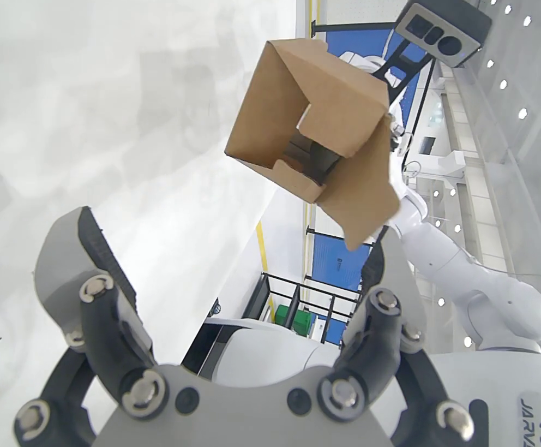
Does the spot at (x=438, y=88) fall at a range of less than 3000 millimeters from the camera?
no
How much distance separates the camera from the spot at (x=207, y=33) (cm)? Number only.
25.9
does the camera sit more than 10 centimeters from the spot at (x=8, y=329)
yes
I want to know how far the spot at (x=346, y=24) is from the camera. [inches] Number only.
98.0
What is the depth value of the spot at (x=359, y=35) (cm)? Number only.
249.5
